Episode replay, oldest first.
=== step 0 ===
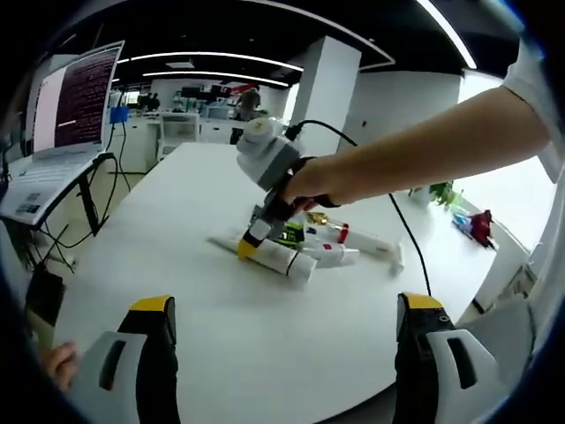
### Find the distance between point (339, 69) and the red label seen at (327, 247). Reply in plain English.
roughly 3134 millimeters

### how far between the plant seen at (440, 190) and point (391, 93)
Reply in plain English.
It comes to 2739 millimeters.

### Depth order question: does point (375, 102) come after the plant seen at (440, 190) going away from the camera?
Yes

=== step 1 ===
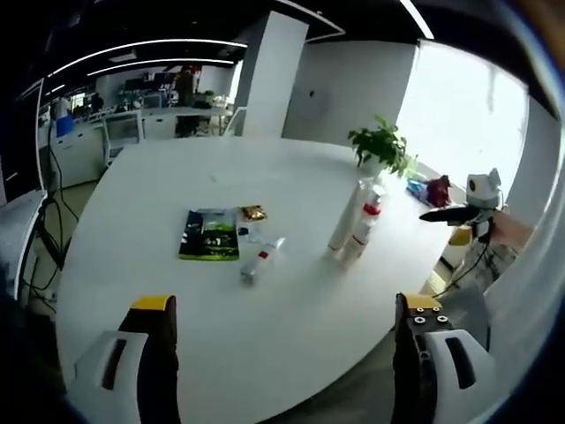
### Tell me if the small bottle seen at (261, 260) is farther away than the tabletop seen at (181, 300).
Yes

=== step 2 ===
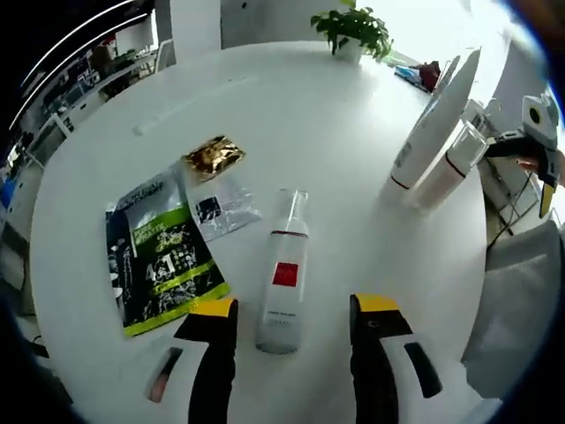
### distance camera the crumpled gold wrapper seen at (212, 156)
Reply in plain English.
About 203 millimeters from the camera.

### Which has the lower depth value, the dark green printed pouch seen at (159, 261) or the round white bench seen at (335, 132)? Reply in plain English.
The closer one is the dark green printed pouch.

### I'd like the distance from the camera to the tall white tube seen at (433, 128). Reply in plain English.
The depth is 100 millimeters.

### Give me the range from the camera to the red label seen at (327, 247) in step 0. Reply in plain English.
I'd estimate 317 millimeters.

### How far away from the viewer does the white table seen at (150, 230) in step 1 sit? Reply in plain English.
Its depth is about 327 millimeters.

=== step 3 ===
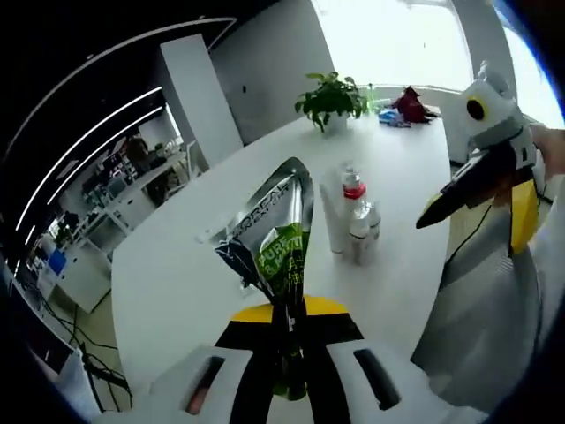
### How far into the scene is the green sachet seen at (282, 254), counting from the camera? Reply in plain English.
Its depth is about 107 millimeters.

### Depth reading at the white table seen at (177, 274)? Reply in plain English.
Estimated at 436 millimeters.

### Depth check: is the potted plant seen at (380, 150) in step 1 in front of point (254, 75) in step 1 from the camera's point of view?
Yes

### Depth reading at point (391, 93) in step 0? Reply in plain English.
Maybe 2408 millimeters.

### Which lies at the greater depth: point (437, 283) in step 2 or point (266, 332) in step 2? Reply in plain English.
I'd go with point (437, 283) in step 2.

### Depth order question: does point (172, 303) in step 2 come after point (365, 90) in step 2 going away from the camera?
No

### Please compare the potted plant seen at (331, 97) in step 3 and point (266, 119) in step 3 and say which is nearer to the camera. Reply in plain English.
Closer: the potted plant seen at (331, 97) in step 3

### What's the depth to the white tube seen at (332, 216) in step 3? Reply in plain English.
I'd say 264 millimeters.

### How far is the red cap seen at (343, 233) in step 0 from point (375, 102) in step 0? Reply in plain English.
roughly 3528 millimeters

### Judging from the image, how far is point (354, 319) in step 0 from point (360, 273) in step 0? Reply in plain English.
That's roughly 107 millimeters.

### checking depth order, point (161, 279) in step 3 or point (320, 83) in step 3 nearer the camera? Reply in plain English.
Point (161, 279) in step 3 is closer to the camera.

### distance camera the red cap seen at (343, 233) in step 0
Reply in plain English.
Its depth is about 377 millimeters.

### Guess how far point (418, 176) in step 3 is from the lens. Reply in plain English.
The camera is 459 millimeters from point (418, 176) in step 3.

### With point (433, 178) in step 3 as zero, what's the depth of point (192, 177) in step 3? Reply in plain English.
1295 millimeters.

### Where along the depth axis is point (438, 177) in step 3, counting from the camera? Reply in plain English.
About 427 millimeters.

